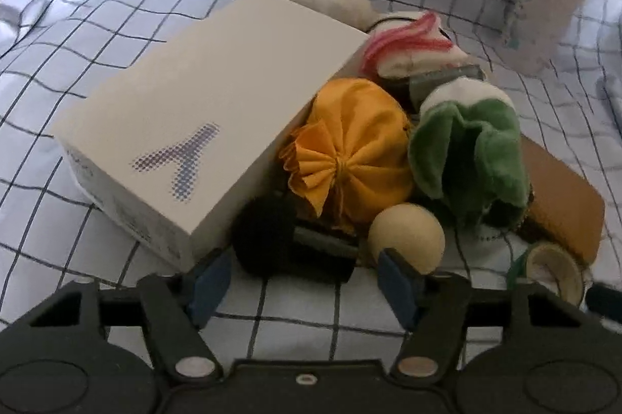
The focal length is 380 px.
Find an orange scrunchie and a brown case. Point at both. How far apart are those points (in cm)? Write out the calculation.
Orange scrunchie: at (348, 159), depth ≈ 17.2 cm
Brown case: at (567, 211), depth ≈ 20.1 cm
Offset in the image plane ≈ 15.3 cm
Depth offset = 20.1 - 17.2 = 2.9 cm
Distance = sqrt(offset in the image plane^2 + depth offset^2) = sqrt(15.3^2 + 2.9^2) = 15.6 cm
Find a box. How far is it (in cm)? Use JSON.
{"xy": [179, 138], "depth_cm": 15.5}
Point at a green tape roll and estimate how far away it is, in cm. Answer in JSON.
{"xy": [564, 272], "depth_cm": 17.9}
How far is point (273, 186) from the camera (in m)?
0.19
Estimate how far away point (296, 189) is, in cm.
16.7
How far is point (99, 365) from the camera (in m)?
0.05
